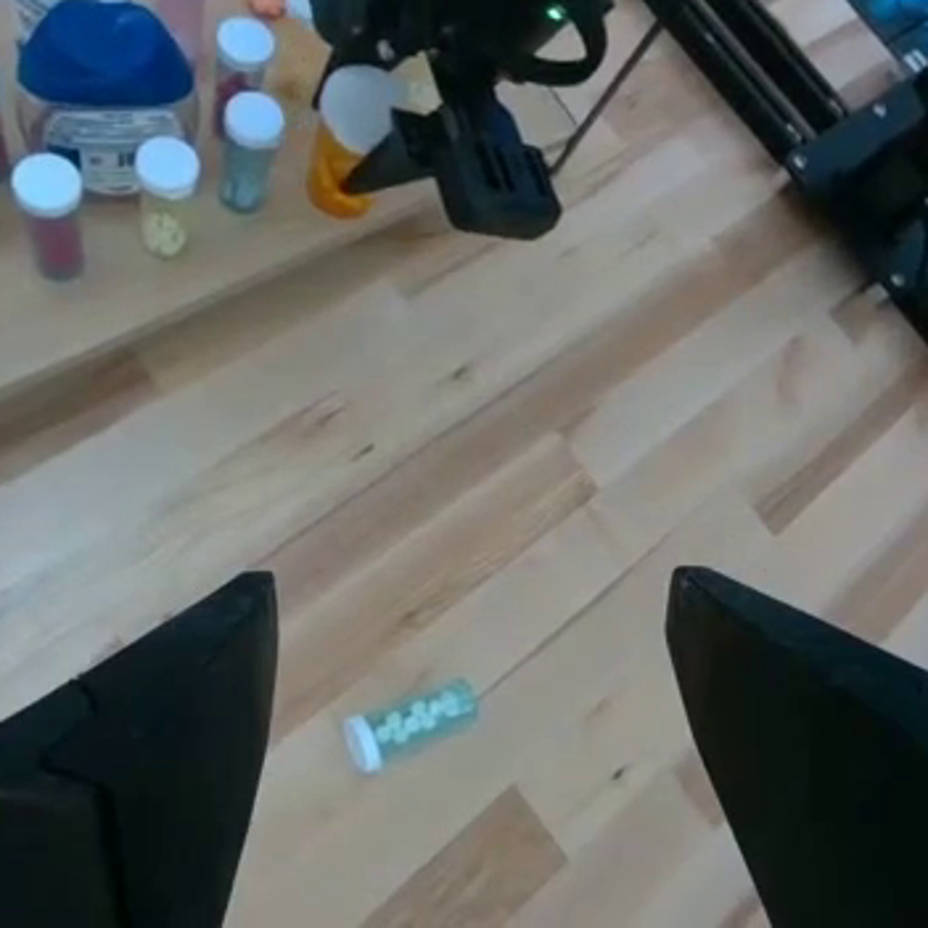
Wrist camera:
**Question:** What lateral and vertical jog brings the TCP onto the line toward the white cap at pixel [43, 178]?
a: right: 154 mm / up: 45 mm
b: left: 154 mm / up: 45 mm
c: left: 154 mm / down: 45 mm
d: right: 154 mm / down: 45 mm
**Answer:** b

**Question:** Please estimate how far the white cap at pixel [43, 178] lies ahead of the gripper tips along its pointing axis.
a: 118 mm
b: 268 mm
c: 177 mm
**Answer:** b

